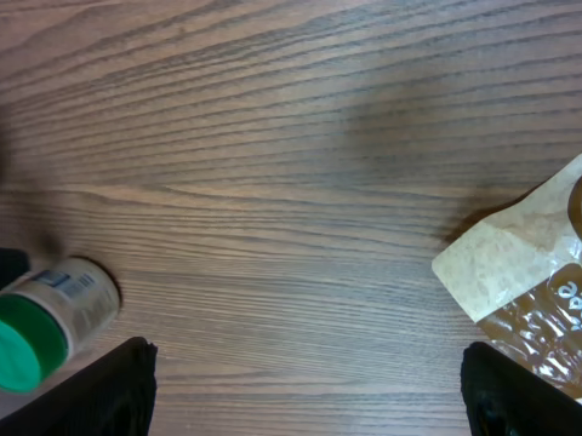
Which would the camera see as farther away: the jar at (33, 326) or the bag at (564, 302)? Return JSON. Answer: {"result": "jar"}
How far away does the spot at pixel (60, 125) sit from the point where this was shot in metres? Return JSON. Answer: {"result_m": 0.299}
What is the distance between the camera and the spot at pixel (238, 294) in metres? Return JSON. Answer: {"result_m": 0.312}
Which sits closer to the camera, the spot at pixel (351, 188) or the spot at pixel (188, 315), in this frame? Return JSON. Answer: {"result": "spot at pixel (351, 188)"}
What's the distance from my viewpoint to the spot at pixel (280, 276) in metres? Return JSON. Answer: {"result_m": 0.295}
